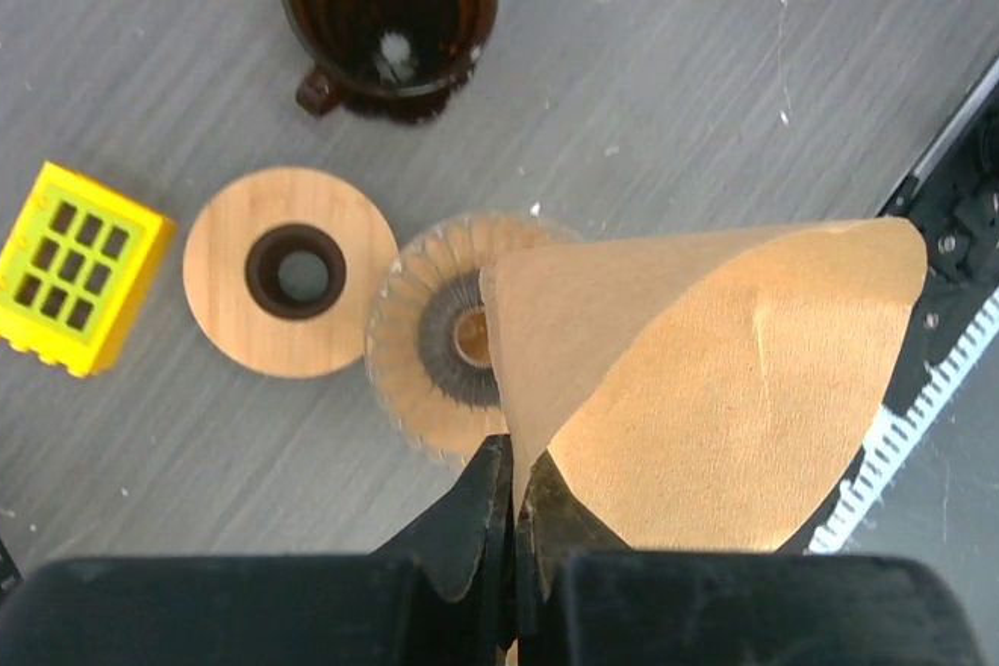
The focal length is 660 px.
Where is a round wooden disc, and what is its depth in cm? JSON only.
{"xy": [297, 348], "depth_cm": 37.5}
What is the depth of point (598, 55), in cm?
42.1
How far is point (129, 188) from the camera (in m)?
0.38
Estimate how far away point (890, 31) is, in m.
0.45
